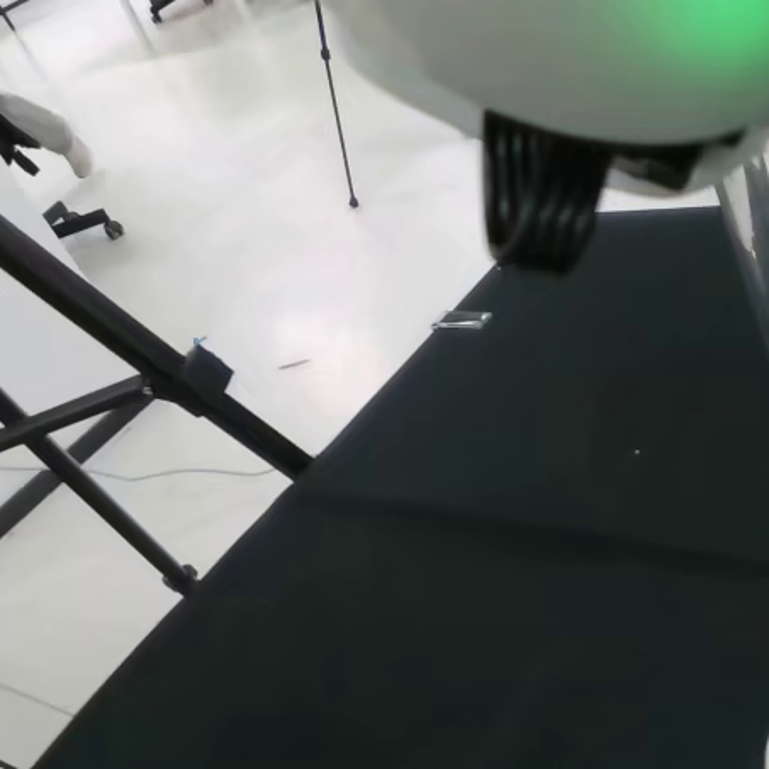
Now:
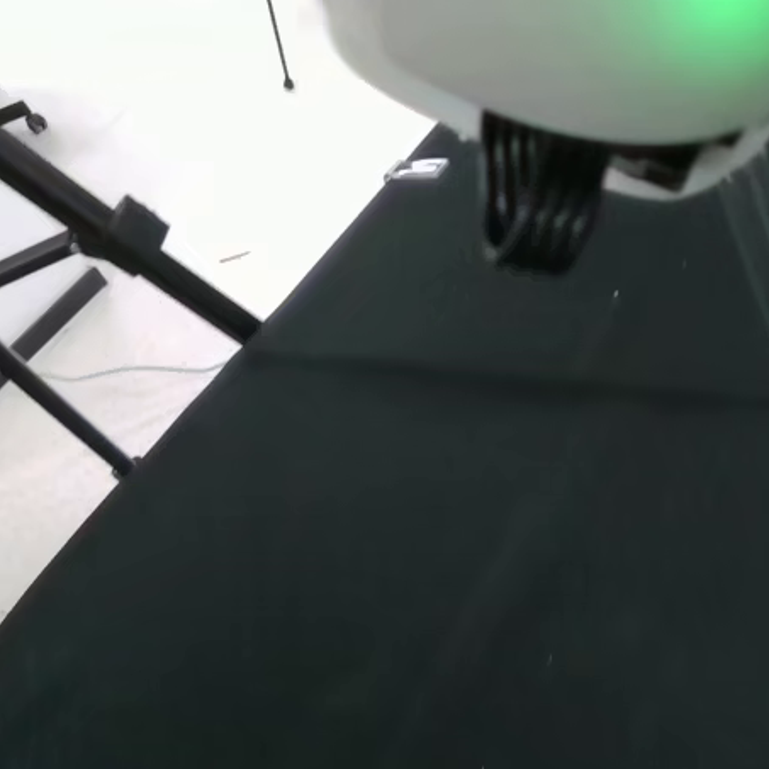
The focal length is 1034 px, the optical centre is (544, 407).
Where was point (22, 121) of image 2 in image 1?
[101, 228]
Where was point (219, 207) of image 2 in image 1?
[282, 318]
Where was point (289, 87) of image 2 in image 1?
[354, 206]
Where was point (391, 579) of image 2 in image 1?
[412, 721]
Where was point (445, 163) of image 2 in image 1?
[488, 317]
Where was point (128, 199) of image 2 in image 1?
[198, 348]
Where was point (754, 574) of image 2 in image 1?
[748, 738]
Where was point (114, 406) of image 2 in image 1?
[169, 507]
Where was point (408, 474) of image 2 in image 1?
[435, 618]
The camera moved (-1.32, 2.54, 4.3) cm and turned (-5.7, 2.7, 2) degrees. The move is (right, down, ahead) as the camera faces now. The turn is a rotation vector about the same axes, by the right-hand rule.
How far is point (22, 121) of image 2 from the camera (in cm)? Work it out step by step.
In image 1: (101, 228)
Lens distortion: small
With the camera's turn undone = (101, 228) rotated by (5.7, -2.7, -2) degrees = (23, 132)
Disparity in y = 132 - 121 = 11 px
Pixels from centre = 132 - 407 = -275 px
Depth = (focal length · move down - pixels from centre · move ahead) / disparity = (1034 · 2.54 - (-275) · 4.3) / 11 = (2626.36 - (-1182.5)) / 11 = 3808.86 / 11 = 346.3 cm
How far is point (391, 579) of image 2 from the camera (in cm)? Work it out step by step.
In image 1: (412, 721)
Lens distortion: small
With the camera's turn undone = (412, 721) rotated by (5.7, -2.7, -2) degrees = (375, 618)
Disparity in y = 618 - 579 = 39 px
Pixels from centre = 618 - 407 = 211 px
Depth = (focal length · move down - pixels from centre · move ahead) / disparity = (1034 · 2.54 - 211 · 4.3) / 39 = (2626.36 - 907.3) / 39 = 1719.06 / 39 = 44.1 cm
